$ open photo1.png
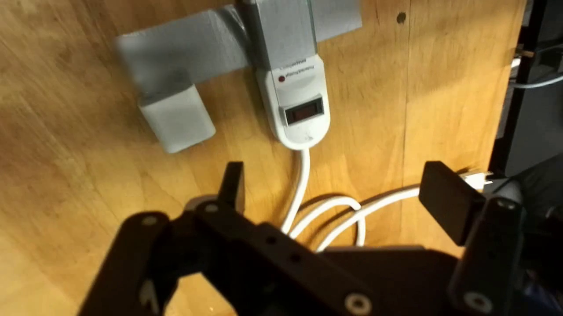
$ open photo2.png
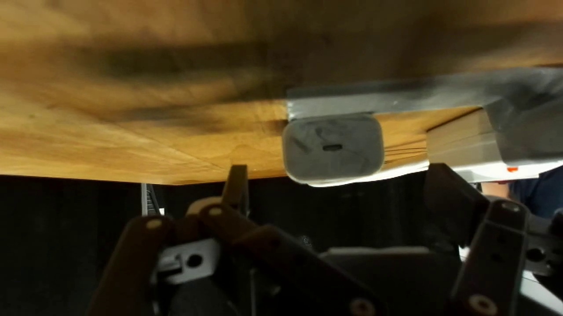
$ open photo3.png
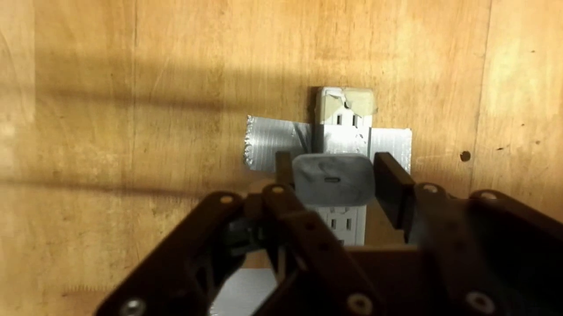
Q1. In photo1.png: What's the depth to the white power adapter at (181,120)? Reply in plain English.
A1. The white power adapter at (181,120) lies at roughly 233 millimeters from the camera.

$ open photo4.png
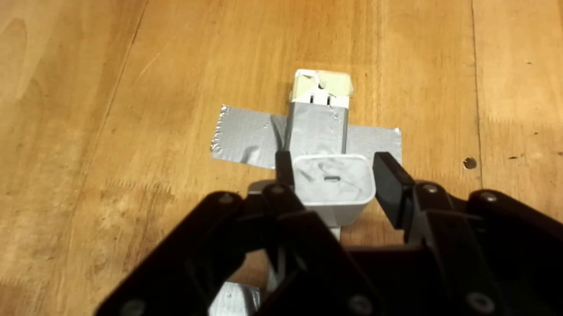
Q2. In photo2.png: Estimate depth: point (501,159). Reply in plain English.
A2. The camera is separated from point (501,159) by 136 millimeters.

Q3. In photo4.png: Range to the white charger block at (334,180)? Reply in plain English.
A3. Measured from the camera, the white charger block at (334,180) is 161 millimeters away.

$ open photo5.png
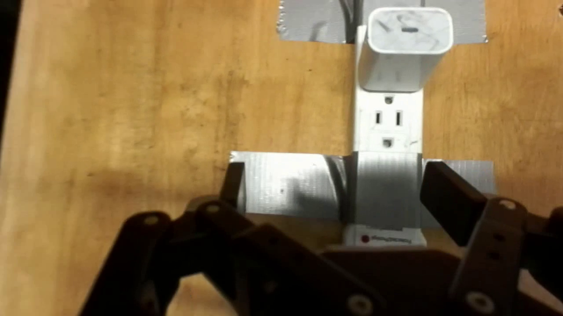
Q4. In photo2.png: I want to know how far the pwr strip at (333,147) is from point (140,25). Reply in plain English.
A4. Measured in 3D, the distance from the pwr strip at (333,147) to point (140,25) is 90 millimeters.

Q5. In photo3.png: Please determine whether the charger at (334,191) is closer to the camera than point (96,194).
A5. Yes

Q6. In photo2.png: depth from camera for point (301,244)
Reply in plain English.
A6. Point (301,244) is at a depth of 90 millimeters.

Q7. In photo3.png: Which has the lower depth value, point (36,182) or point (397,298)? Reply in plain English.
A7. Of point (397,298) and point (36,182), the one nearer the lens is point (397,298).

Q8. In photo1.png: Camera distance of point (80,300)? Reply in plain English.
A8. The distance between the lens and point (80,300) is 314 millimeters.

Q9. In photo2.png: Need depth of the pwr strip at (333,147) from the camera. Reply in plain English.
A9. The z-distance from the camera to the pwr strip at (333,147) is 132 millimeters.

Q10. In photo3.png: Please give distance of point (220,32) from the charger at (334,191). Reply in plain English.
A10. As the crow flies, point (220,32) to the charger at (334,191) is 186 millimeters.

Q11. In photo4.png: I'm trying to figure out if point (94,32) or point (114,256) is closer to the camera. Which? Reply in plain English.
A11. In the depth comparison of point (94,32) and point (114,256), the closer one is point (114,256).

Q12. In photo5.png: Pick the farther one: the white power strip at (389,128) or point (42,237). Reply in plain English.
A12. Seen from the camera, of the white power strip at (389,128) and point (42,237) the further one is point (42,237).

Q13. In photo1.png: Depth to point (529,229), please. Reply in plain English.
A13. Relative to the camera, point (529,229) sits at a depth of 116 millimeters.

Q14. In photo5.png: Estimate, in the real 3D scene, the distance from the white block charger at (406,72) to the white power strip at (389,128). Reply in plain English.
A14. A straight line from the white block charger at (406,72) to the white power strip at (389,128) would be 38 millimeters long.

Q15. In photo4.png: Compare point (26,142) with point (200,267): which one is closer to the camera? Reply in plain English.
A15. Of point (26,142) and point (200,267), nearest the camera position is point (200,267).

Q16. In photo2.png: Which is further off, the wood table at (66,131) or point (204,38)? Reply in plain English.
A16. From the camera's viewpoint, the farther of the wood table at (66,131) and point (204,38) is the wood table at (66,131).

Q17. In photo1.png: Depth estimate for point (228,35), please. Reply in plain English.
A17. Measured from the camera, point (228,35) is 244 millimeters away.

